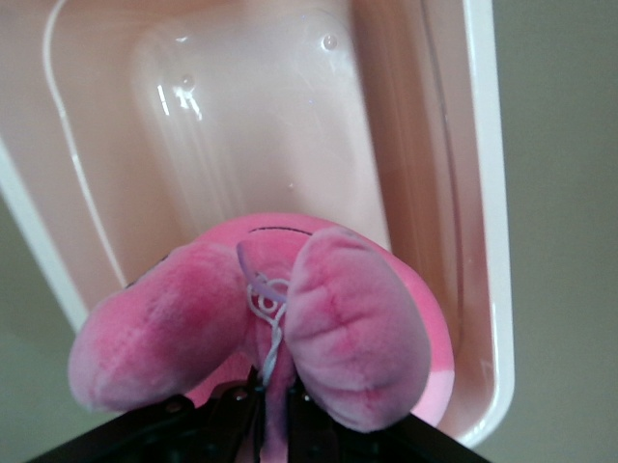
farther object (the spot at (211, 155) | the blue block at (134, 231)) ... not in view
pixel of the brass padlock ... not in this picture
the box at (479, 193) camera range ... 18.4 cm
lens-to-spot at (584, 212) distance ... 32.6 cm
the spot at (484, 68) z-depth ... 16.2 cm
